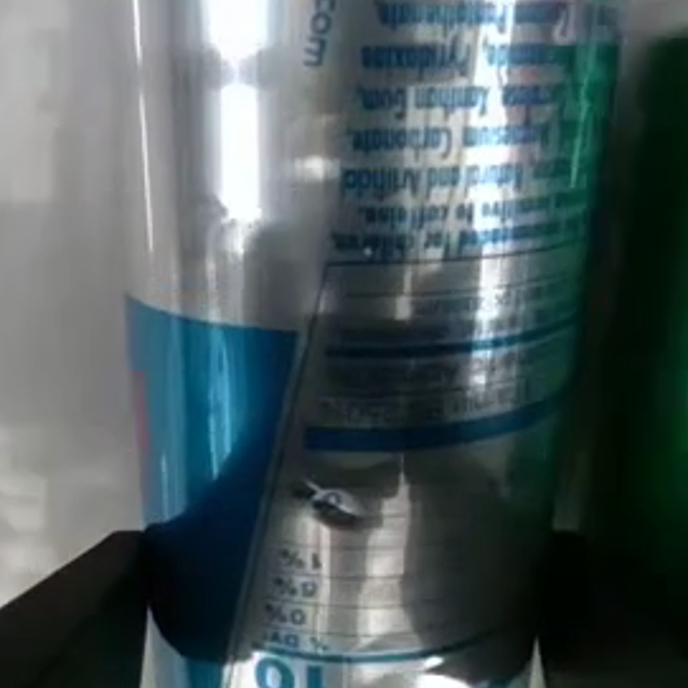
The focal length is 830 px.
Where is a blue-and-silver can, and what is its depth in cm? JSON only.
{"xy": [377, 107], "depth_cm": 7.0}
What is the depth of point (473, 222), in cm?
7.4
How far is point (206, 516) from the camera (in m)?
0.088
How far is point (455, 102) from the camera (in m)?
0.070
